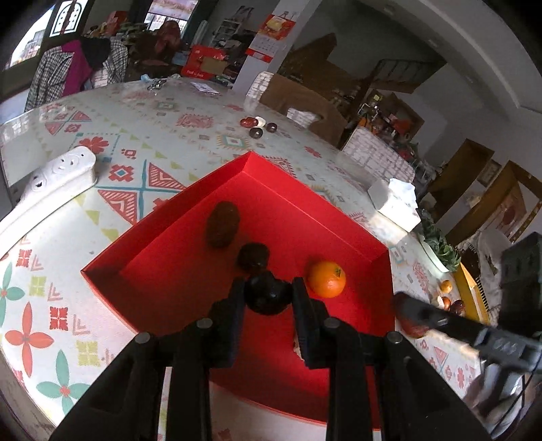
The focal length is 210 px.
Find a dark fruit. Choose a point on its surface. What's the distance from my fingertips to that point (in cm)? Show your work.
Where the fingertips would meet: at (269, 283), depth ≈ 13.1 cm
Dark fruit: at (268, 296), depth ≈ 10.7 cm
Forward = object depth − fingertip depth = 10.7 − 13.1 = -2.4 cm
Right of the fingertips ≈ -0.1 cm
Down from the fingertips ≈ 0.1 cm
Straight-line distance = √(forward² + right² + down²) = √((-2.4)² + (-0.1)² + 0.1²) = 2.4 cm
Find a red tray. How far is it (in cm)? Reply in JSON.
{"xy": [159, 277], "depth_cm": 13.3}
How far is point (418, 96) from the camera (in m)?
2.93
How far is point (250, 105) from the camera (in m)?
0.58
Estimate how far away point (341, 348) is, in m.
0.06
